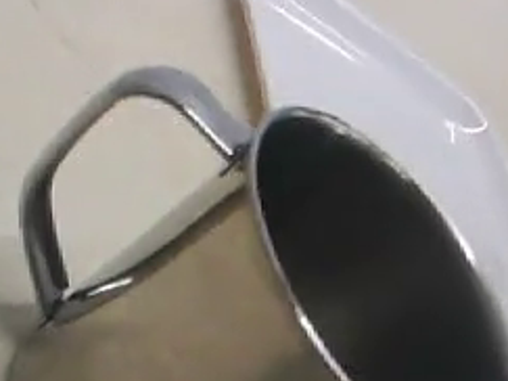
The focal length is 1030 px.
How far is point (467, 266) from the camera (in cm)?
23.7
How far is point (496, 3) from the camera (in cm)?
74.0
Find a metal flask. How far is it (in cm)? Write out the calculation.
Pixel: (348, 306)
Edge pixels: (42, 323), (466, 250)
Apparent size = √((466 - 42)² + (323 - 250)²) = 430 px
Actual size ≈ 9.7 cm
Depth = focal length · actual size / apparent size = 1030 · 9.7 / 430 = 23.2 cm
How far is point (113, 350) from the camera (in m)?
0.198
